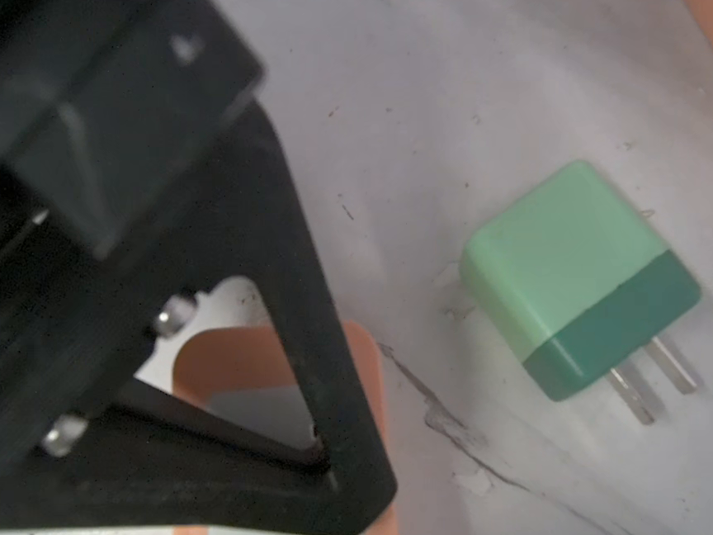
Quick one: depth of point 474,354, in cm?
15.9
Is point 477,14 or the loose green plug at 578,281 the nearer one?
loose green plug at 578,281
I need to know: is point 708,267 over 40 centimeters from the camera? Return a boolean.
False
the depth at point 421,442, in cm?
15.2
